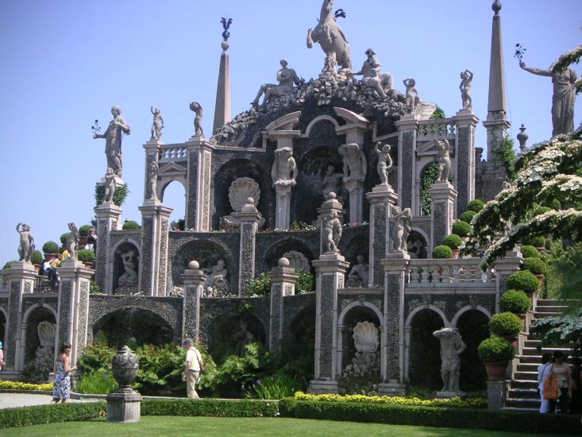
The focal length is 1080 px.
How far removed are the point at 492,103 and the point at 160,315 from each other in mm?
19734

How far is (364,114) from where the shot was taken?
151 ft

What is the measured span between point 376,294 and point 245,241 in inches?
418

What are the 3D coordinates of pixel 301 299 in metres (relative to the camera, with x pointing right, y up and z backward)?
(0.36, -2.83, -38.09)

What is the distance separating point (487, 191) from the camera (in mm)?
43844

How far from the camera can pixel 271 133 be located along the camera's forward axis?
4738 centimetres

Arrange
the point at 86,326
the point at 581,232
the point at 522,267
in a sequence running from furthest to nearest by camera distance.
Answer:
the point at 86,326, the point at 522,267, the point at 581,232

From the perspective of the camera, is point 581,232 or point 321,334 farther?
point 321,334

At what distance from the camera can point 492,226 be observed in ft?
84.6

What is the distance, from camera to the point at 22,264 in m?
42.2

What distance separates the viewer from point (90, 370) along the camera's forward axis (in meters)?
38.9

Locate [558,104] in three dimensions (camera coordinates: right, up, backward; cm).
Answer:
(1095, 466, -4434)

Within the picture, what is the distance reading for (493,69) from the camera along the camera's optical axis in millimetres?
52125

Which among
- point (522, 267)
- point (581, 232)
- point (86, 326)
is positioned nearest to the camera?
point (581, 232)

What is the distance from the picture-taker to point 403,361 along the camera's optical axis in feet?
109

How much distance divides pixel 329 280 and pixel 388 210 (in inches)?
199

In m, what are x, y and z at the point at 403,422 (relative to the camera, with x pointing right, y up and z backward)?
(2.78, -5.02, -26.72)

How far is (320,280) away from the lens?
3588 centimetres

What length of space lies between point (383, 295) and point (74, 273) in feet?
42.1

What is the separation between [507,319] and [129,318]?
56.2ft

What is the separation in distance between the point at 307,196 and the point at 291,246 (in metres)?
4.24

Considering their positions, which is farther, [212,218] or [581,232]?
[212,218]

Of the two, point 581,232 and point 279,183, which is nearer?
point 581,232
